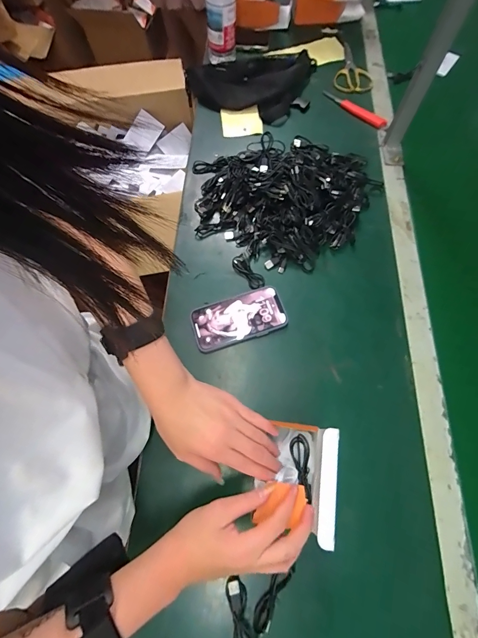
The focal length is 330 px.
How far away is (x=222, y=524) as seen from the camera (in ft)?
1.088

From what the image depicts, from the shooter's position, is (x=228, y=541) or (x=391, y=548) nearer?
(x=228, y=541)

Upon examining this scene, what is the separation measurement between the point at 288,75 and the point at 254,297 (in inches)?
21.80

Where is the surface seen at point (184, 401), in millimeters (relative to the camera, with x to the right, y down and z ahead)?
(-54, 80, 336)

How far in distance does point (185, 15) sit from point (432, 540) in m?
1.512

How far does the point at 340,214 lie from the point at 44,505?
0.551 meters

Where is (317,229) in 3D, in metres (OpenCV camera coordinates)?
(0.139, -0.158, 0.566)

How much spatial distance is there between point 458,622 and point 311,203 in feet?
1.918

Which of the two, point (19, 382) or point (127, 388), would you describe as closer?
point (19, 382)

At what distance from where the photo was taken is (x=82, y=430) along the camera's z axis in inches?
11.18

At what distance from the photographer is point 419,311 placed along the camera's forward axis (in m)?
0.538

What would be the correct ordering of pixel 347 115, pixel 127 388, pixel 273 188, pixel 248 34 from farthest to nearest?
pixel 248 34, pixel 347 115, pixel 273 188, pixel 127 388

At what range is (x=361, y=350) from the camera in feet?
1.743

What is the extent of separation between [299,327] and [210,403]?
0.865 ft

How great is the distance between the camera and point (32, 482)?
0.254 metres

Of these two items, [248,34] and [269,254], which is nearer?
[269,254]

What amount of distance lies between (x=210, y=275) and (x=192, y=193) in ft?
0.587

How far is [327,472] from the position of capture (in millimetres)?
311

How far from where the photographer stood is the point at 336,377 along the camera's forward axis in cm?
53.1

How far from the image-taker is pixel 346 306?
1.807 ft

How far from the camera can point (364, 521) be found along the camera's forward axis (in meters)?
0.489

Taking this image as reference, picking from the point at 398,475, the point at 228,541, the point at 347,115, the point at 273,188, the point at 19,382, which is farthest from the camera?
the point at 347,115

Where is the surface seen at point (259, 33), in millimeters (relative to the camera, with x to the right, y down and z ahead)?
(53, -742, 798)
